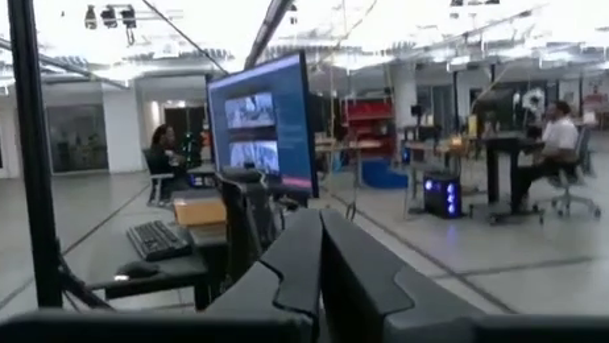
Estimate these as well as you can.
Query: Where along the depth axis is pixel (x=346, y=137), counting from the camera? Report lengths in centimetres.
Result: 604.5 centimetres
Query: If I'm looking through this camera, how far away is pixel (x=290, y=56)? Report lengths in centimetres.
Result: 123.9 centimetres
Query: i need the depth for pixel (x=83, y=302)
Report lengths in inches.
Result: 32.6 inches
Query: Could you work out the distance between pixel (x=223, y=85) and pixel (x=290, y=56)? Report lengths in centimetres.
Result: 46.7 centimetres
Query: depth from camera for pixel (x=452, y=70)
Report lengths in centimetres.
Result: 577.0 centimetres
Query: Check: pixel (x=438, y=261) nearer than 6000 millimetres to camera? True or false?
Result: true
